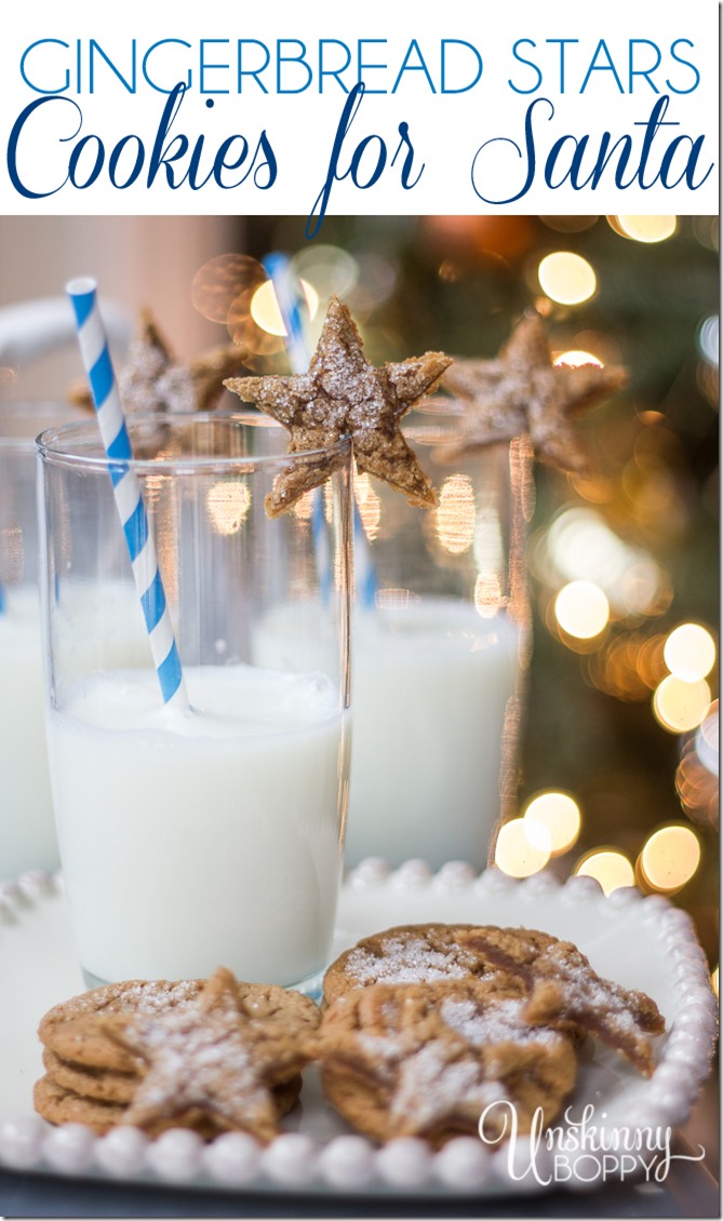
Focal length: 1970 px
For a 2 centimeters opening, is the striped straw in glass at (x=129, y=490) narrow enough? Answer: Yep
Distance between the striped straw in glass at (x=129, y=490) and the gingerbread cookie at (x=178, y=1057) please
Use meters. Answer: Straight line: 0.130 meters.
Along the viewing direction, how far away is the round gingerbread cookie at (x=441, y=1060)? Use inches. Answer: Close to 15.6 inches.
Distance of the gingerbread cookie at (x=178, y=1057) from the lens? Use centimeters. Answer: I'd estimate 39.5 centimeters.
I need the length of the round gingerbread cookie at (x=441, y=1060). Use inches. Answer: 2.0 inches, roughly.
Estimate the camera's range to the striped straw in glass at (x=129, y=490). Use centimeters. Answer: 44.9 centimeters, roughly.
